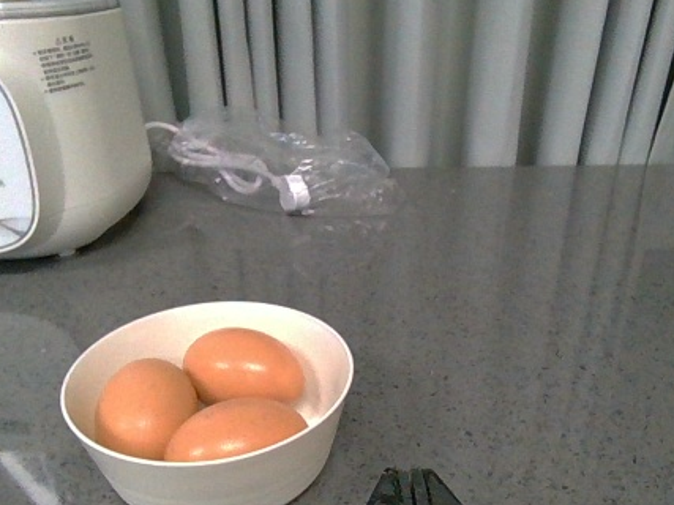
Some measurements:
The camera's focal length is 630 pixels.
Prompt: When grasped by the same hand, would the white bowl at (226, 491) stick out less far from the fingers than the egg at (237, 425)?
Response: no

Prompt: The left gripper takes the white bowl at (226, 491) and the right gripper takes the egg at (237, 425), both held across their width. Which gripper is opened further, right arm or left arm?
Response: left arm

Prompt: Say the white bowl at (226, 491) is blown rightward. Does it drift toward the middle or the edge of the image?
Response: the middle

